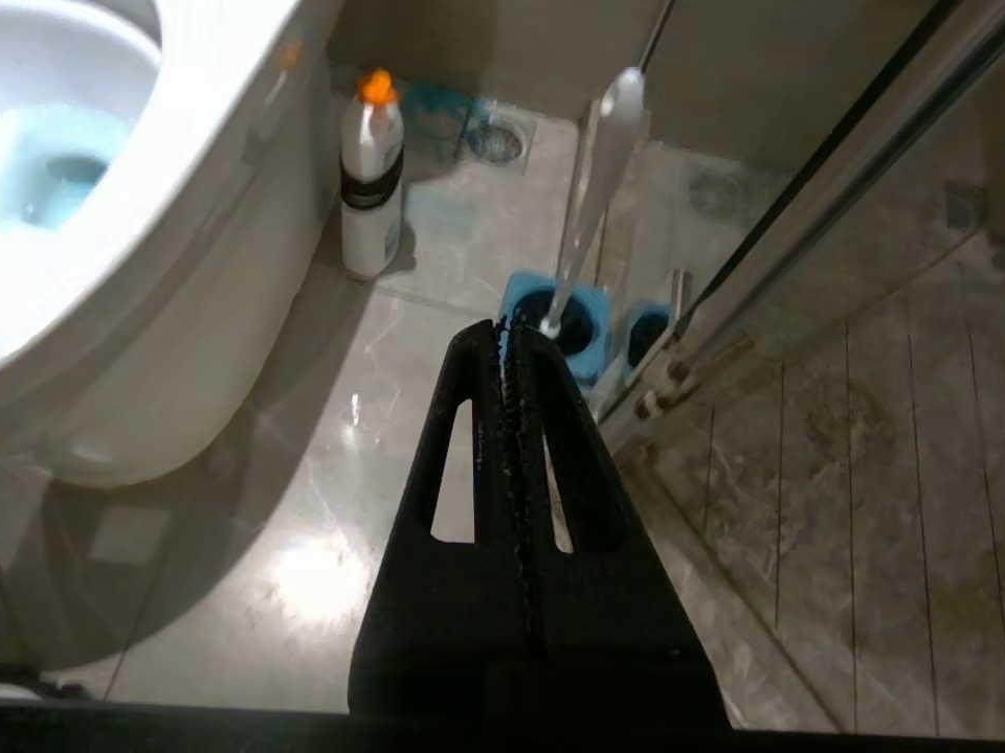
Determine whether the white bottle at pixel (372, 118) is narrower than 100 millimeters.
Yes

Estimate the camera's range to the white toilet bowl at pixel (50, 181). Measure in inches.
It's roughly 23.4 inches from the lens.

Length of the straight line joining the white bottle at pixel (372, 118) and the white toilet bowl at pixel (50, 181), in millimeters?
Best guess: 291 millimeters.

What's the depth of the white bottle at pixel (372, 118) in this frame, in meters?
Close to 0.623 meters.

